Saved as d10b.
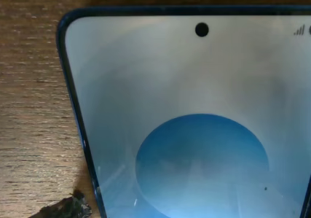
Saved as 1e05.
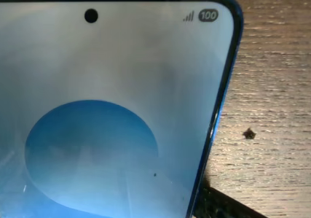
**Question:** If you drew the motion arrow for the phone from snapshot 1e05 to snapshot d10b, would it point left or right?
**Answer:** right

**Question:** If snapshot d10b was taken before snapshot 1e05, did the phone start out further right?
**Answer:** yes

